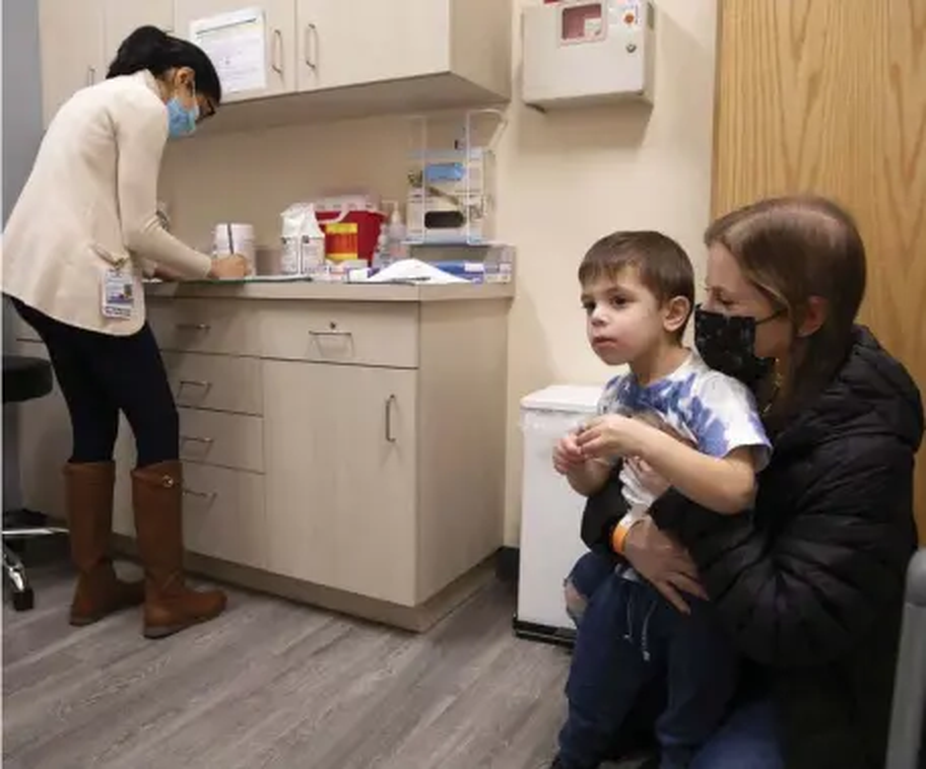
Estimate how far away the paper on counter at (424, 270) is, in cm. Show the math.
Endpoints: (367, 278), (468, 280)
True span: about 23.2 cm
Apparent span = sqrt((468 - 367)^2 + (280 - 278)^2) = 101 px
Focal length: about 780 px
Distance = focal length * true span / apparent span = 780 * 23.2 / 101 = 179.2 cm
